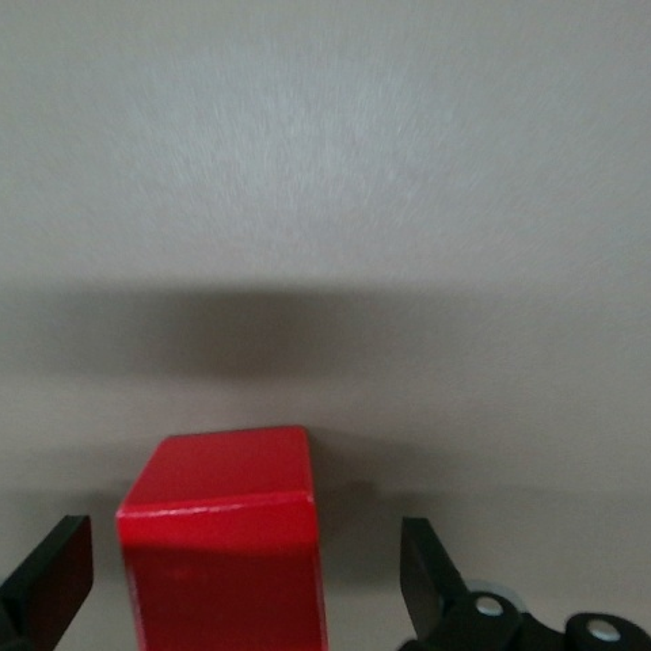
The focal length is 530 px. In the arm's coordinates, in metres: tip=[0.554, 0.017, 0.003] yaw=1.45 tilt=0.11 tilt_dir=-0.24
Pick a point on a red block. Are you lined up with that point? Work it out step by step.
Red block: pixel (217, 529)
Going straight down, the gripper lands at: (247, 530)
Error right in the picture ≈ -0.005 m
Error up in the picture ≈ 0.022 m
Picture right, in the arm's axes = (cos(yaw), sin(yaw)) = (cos(1.45), sin(1.45)) = (0.121, 0.993)
Picture up, in the arm's axes = (-sin(yaw), cos(yaw)) = (-0.993, 0.121)
Move = error right × picture right + error up × picture up = -0.005 × (0.121, 0.993) + 0.022 × (-0.993, 0.121) = (-0.022, -0.002) m
Goal = tip + move = (0.554, 0.017) + (-0.022, -0.002) = (0.532, 0.015) m
Distance to move = √((-0.022)² + (-0.002)²) = 0.022 m
Lined up (within 0.02 m)? 0.022 ≥ 0.02, so no
